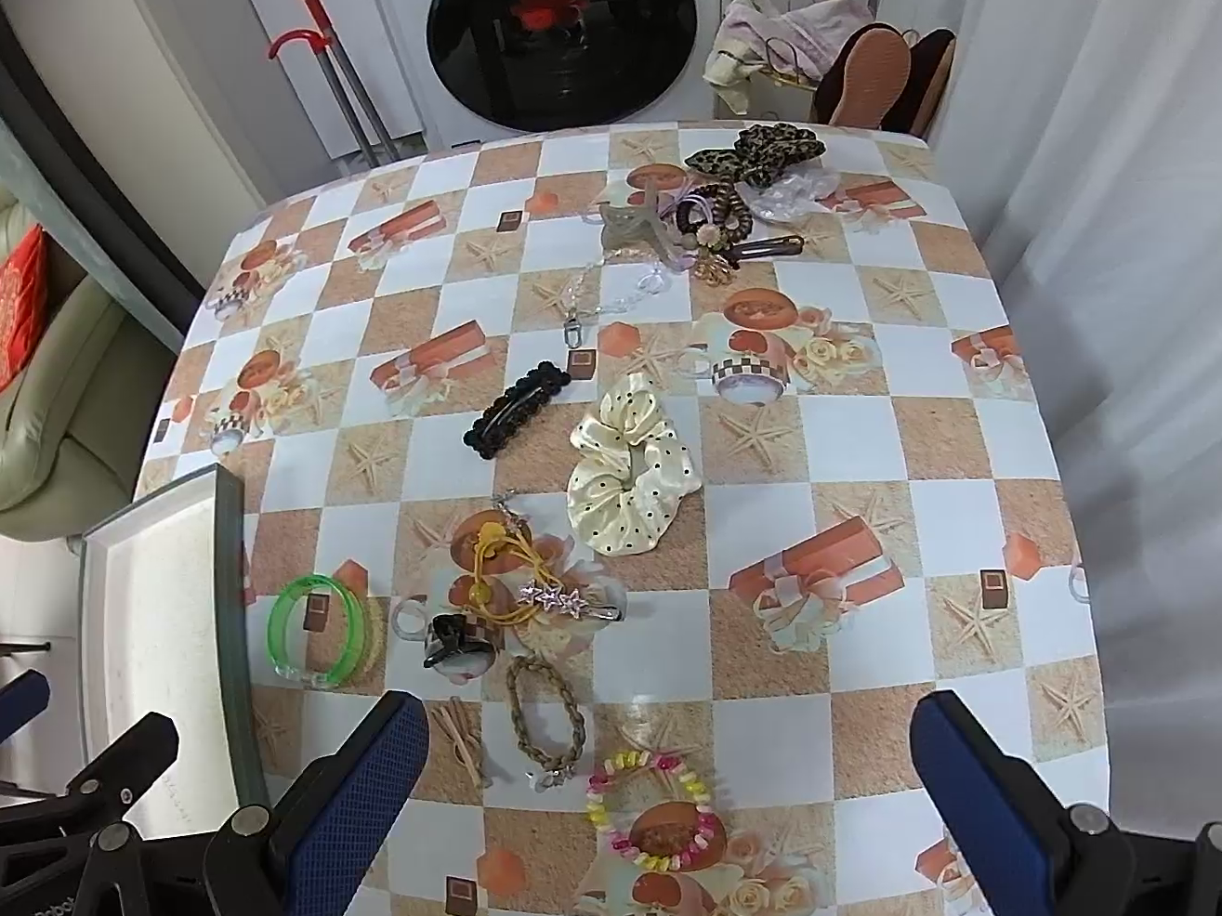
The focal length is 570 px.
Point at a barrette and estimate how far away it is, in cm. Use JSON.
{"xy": [516, 411], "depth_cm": 36.1}
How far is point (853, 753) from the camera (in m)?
0.295
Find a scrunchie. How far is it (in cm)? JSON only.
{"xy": [632, 468], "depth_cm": 33.9}
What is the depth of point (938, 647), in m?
0.312
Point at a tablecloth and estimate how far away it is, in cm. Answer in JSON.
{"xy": [869, 459], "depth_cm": 35.1}
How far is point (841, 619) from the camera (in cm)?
32.0
